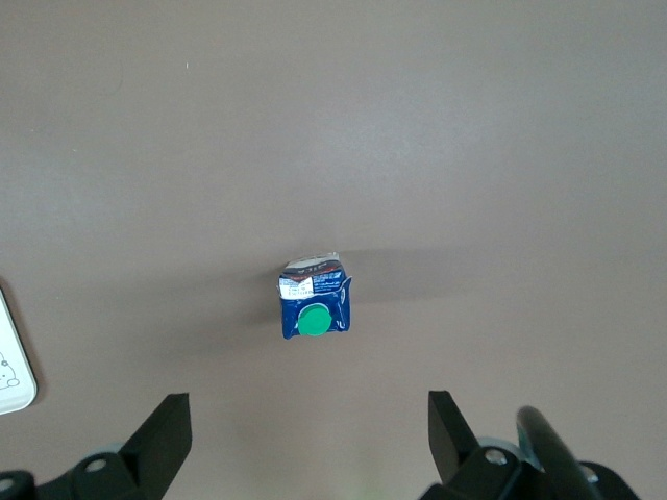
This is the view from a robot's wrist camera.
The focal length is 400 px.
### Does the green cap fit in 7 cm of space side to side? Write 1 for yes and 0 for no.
1

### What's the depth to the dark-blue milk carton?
About 40 cm.

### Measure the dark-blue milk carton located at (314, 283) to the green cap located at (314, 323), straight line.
About 4 cm.

